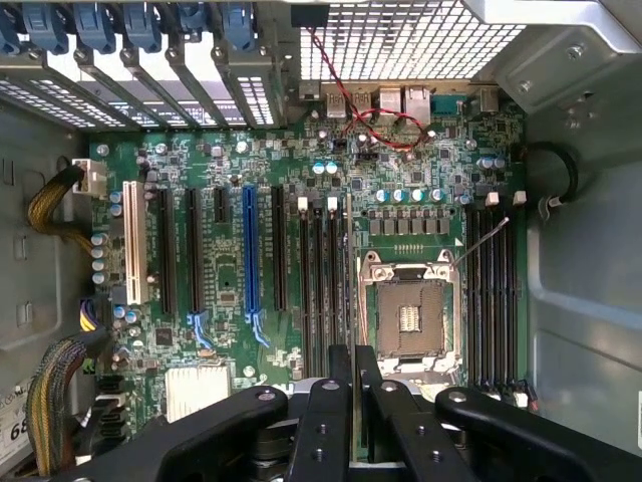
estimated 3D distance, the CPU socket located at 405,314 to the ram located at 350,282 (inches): 2
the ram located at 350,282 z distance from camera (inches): 11
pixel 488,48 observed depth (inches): 8
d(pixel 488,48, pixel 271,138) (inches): 6
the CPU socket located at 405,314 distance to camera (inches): 12
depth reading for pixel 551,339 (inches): 11
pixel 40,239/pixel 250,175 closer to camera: pixel 40,239
